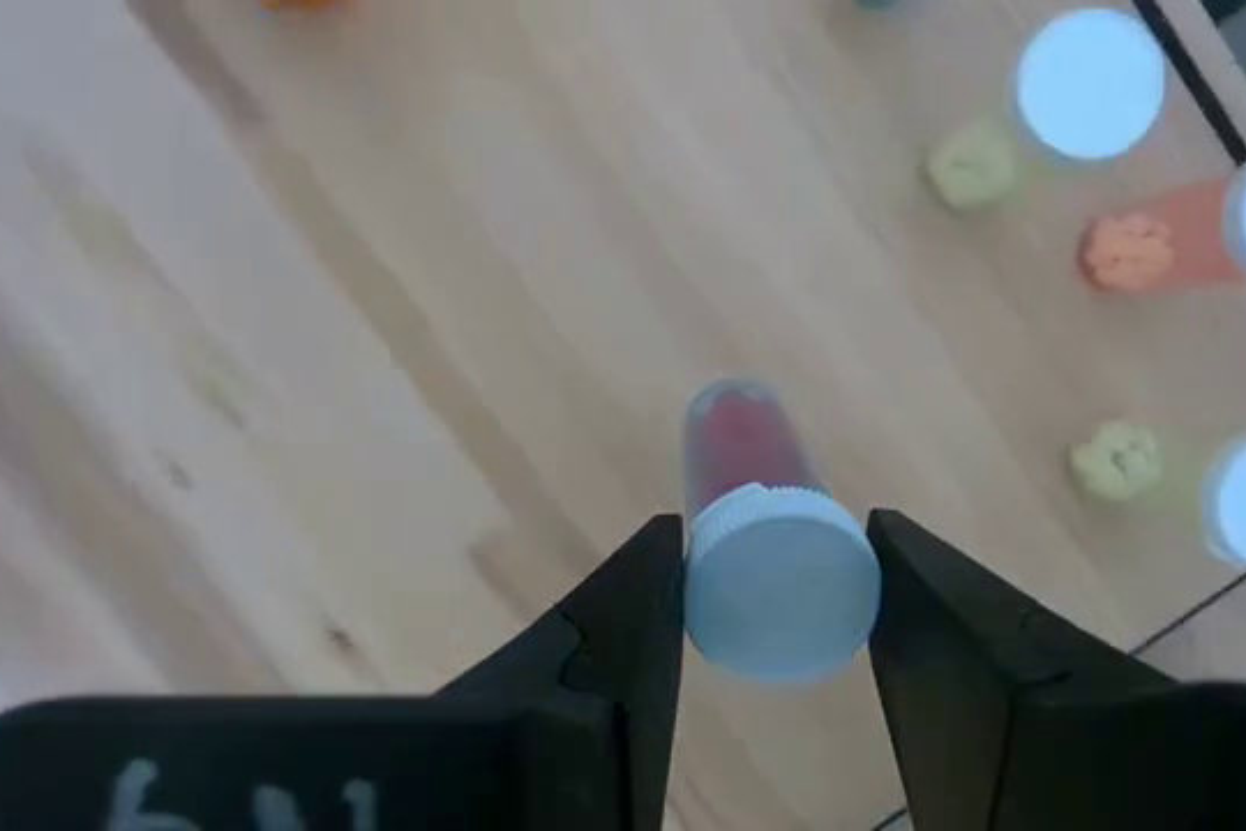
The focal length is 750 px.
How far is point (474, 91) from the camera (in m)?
0.189
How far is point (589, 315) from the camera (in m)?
0.194
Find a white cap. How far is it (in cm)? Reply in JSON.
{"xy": [781, 562], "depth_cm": 9.1}
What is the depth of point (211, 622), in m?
0.247
